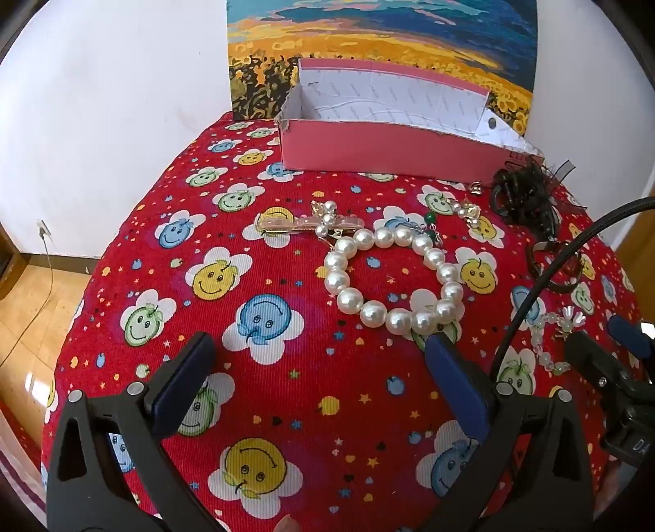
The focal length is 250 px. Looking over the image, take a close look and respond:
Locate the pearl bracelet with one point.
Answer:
[393, 278]

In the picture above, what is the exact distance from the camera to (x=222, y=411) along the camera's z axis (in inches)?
3.68

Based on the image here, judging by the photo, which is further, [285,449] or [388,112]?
[388,112]

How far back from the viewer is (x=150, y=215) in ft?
0.593

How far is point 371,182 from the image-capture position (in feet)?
0.669

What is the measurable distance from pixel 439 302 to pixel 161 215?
21.2cm

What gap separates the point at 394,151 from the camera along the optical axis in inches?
7.59

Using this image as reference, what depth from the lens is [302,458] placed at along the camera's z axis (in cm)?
8.1

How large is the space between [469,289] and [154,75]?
569 millimetres

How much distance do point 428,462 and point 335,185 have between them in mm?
196

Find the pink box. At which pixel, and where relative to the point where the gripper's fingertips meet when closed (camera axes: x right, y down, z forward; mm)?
(389, 143), offset (57, -132, 56)

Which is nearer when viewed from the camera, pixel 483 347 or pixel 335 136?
pixel 483 347

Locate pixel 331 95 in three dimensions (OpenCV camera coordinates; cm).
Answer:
(1.7, -23.1, 29.5)

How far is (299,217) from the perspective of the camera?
0.174 meters

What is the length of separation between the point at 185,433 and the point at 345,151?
0.727ft

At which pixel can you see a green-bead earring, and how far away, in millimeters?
(428, 228), 170 millimeters

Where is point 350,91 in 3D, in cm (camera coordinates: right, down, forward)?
(4.2, -23.5, 29.0)

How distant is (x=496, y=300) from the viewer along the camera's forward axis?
12.8 cm

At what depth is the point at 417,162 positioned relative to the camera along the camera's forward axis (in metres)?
0.199
